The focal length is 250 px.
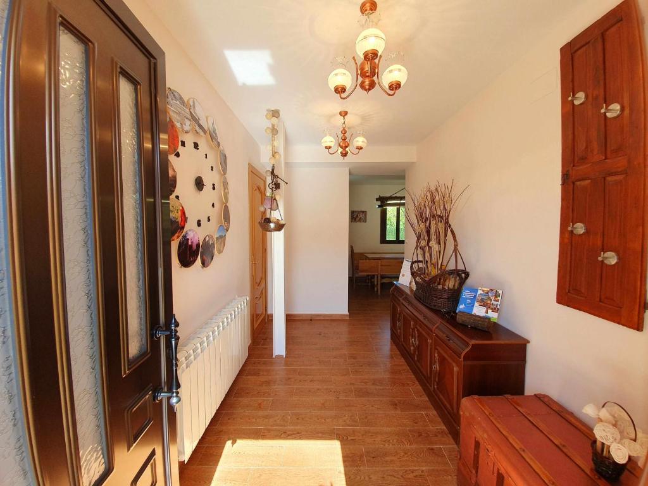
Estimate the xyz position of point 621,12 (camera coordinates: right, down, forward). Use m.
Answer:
(1.35, -1.04, 1.13)

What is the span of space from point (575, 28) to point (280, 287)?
2977mm

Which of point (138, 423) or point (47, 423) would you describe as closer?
point (47, 423)

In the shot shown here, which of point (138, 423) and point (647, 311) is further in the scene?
point (647, 311)

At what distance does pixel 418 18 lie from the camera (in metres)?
1.42

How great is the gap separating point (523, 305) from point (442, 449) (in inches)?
45.4

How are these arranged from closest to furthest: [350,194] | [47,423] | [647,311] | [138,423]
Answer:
1. [47,423]
2. [138,423]
3. [647,311]
4. [350,194]

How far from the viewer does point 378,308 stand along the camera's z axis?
15.5 feet

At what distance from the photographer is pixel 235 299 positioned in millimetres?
2570

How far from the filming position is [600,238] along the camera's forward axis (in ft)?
3.99

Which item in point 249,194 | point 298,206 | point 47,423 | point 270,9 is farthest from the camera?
point 298,206

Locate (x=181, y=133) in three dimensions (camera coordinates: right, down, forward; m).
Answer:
(-0.95, -0.73, 1.66)

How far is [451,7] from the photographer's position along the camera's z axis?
4.42 ft

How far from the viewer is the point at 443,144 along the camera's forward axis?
2.89m

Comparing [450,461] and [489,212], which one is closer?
[450,461]

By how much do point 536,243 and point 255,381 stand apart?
261 cm

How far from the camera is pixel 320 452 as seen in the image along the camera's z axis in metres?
1.71

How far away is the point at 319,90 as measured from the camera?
2.19 m

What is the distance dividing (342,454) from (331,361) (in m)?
1.16

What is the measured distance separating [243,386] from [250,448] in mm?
702

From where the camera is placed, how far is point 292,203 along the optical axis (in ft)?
13.5

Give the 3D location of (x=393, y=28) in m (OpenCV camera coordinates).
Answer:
(0.42, -1.28, 1.50)

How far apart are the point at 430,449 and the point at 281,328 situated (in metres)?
1.78
